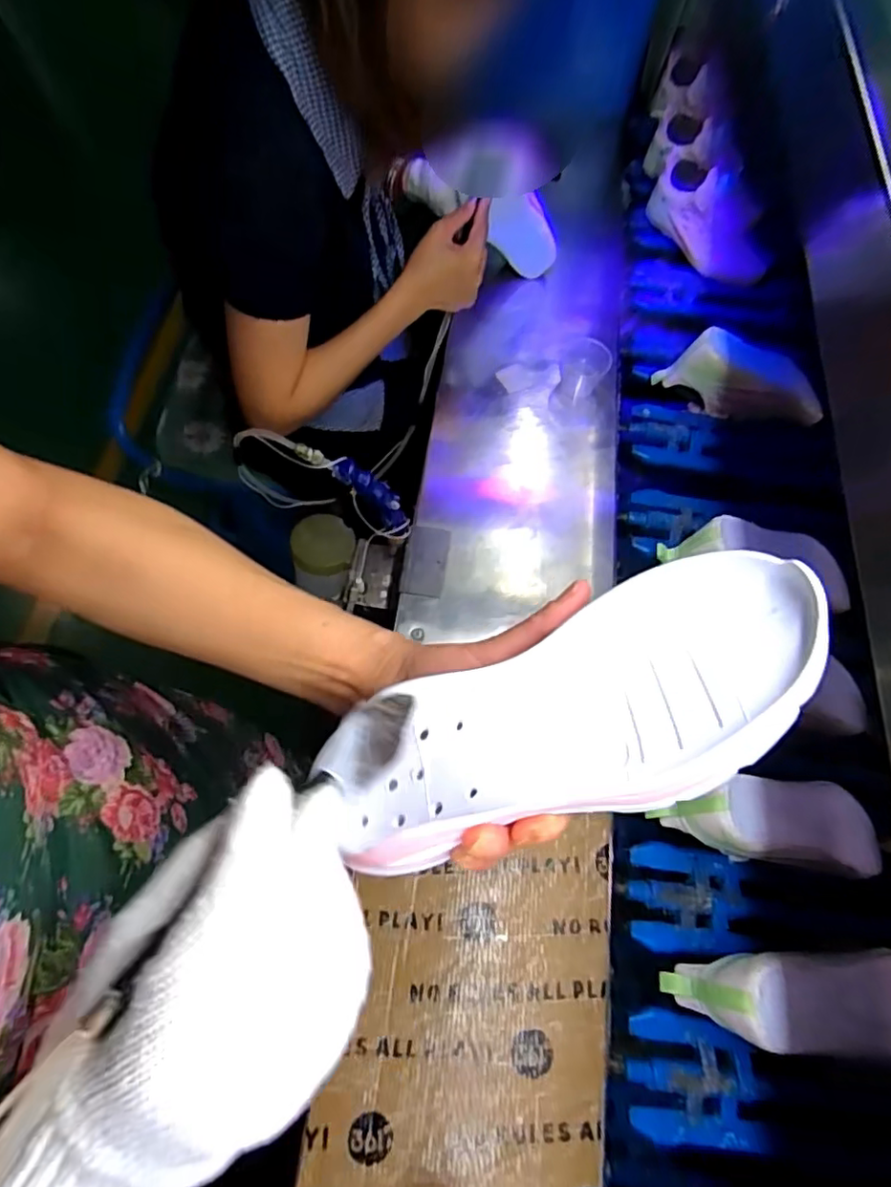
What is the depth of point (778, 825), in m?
0.513
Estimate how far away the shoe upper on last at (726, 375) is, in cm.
72.3
